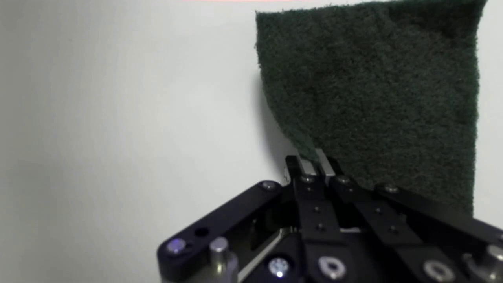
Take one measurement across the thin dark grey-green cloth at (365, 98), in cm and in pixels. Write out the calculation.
Actual size ~ 12.1 cm
Endpoints: (264, 92), (477, 106)
Size in pixels = sqrt((477 - 264)**2 + (106 - 92)**2) = 213 px
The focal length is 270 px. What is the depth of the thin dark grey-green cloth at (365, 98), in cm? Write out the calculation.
Distance from the camera = focal length * actual size / size in pixels = 270 * 12.1 / 213 = 15.3 cm
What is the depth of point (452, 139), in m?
0.157
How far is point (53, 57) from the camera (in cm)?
19.4
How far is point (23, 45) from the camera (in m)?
0.196
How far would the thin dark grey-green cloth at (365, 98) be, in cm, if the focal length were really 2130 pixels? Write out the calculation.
Distance from the camera = focal length * actual size / size in pixels = 2130 * 12.1 / 213 = 121.0 cm
